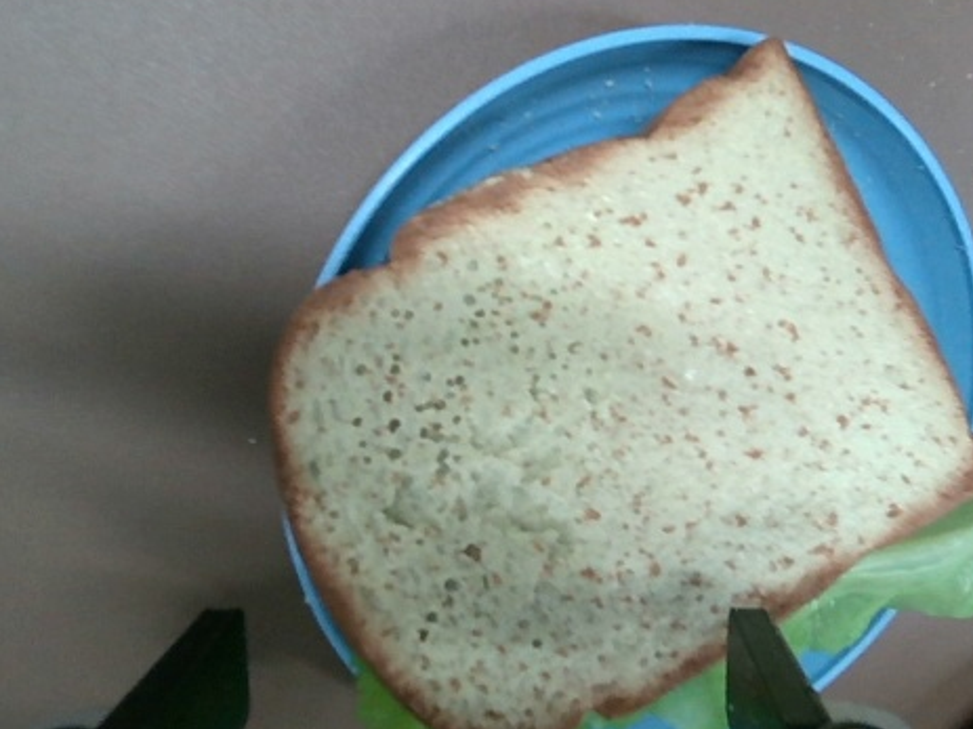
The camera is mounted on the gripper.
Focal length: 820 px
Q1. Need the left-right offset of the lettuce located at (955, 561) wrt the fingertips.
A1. Right by 11.4 centimetres

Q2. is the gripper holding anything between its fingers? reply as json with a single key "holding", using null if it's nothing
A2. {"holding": null}

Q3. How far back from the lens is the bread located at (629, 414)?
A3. 18.0 centimetres

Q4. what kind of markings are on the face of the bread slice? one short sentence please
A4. it's dotted with small reddish-brown specks and little dark holes.

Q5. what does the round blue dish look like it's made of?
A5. plastic, by the look of it

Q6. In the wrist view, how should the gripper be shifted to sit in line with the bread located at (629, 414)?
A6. Right by 3.0 centimetres; up by 3.9 centimetres

